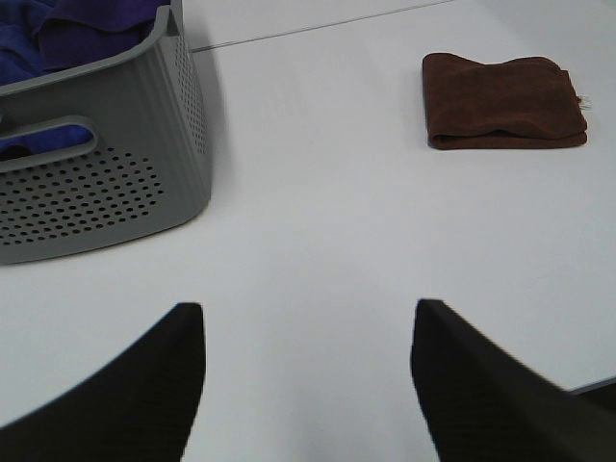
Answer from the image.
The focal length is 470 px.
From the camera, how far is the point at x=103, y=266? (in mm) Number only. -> 454
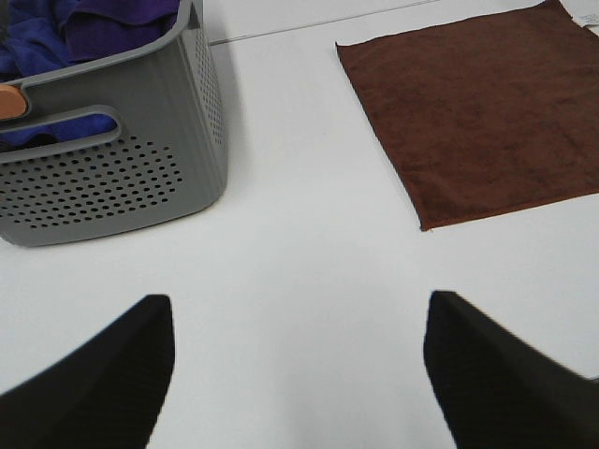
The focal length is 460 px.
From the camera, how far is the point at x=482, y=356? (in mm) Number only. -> 90
